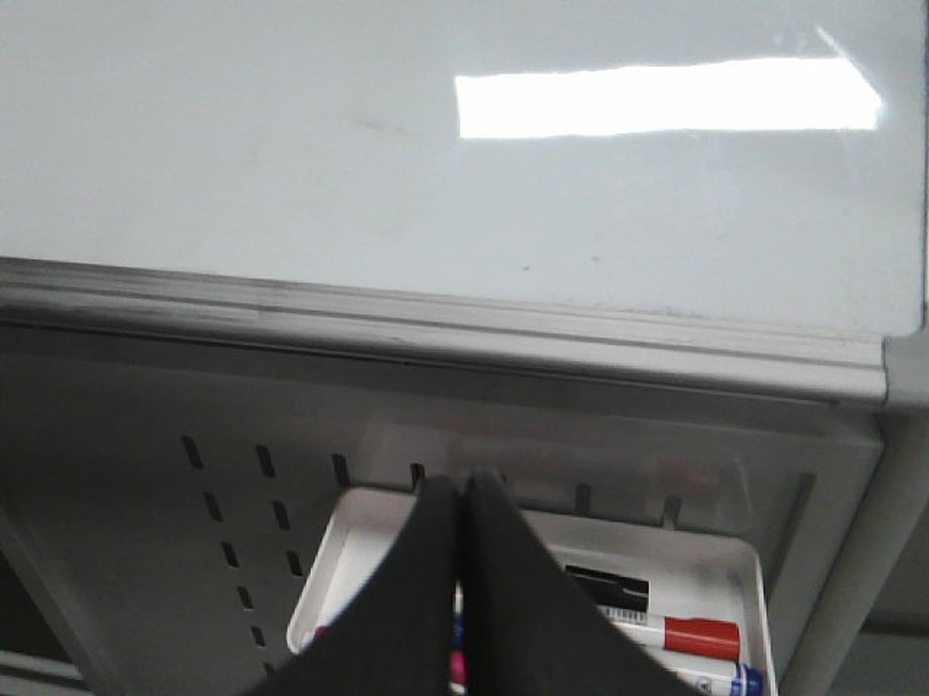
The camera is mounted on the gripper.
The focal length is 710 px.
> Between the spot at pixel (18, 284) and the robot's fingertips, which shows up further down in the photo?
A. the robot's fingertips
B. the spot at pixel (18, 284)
A.
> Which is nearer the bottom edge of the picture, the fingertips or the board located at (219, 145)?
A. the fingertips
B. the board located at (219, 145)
A.
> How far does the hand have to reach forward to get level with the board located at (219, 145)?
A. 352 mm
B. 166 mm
B.
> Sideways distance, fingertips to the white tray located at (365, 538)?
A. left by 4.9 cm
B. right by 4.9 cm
A.
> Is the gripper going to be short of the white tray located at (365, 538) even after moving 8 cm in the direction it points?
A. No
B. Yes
B.
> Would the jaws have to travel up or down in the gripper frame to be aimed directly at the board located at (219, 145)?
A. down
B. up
B.
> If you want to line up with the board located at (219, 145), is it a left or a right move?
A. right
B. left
B.
